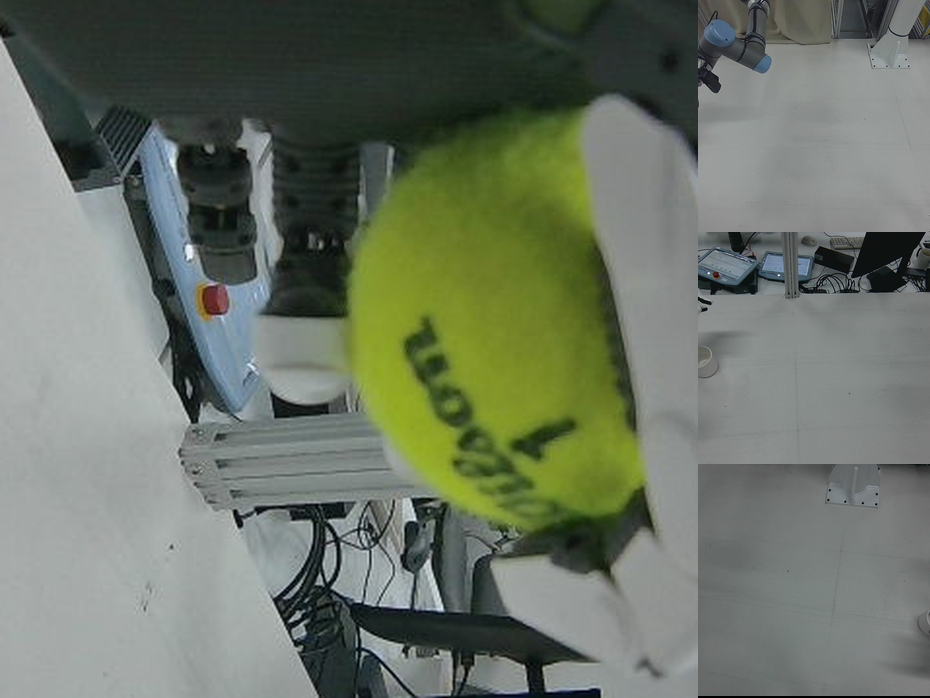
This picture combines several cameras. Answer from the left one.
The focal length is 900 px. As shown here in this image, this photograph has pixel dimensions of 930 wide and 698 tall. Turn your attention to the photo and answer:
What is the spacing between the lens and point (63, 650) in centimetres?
46.9

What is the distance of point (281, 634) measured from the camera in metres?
0.745

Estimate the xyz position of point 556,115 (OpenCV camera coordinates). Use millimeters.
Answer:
(23, -26, 100)

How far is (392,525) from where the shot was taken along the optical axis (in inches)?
40.27

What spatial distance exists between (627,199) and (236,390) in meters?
0.662

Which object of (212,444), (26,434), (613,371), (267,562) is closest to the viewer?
(613,371)

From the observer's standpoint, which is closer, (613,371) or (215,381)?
(613,371)

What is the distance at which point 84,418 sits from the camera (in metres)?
0.507

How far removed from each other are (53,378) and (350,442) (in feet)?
0.647

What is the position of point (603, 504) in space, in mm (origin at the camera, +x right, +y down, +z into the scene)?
(31, 19, 112)

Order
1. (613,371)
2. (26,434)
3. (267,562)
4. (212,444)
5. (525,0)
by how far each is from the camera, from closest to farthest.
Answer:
(525,0) < (613,371) < (26,434) < (212,444) < (267,562)

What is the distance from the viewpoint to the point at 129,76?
92 millimetres

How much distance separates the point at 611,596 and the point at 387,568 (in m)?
0.947

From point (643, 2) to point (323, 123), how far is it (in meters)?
0.040

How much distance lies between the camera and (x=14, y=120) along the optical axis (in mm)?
444

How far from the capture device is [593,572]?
108mm

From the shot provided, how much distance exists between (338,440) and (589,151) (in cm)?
50.9

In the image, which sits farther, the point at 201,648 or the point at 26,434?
the point at 201,648

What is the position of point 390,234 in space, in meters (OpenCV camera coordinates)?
(0.005, -0.014, 0.112)

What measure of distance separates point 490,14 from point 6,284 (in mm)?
404

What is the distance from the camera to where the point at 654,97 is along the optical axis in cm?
7.7

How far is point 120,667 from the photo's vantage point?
0.522 m

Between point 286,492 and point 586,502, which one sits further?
point 286,492
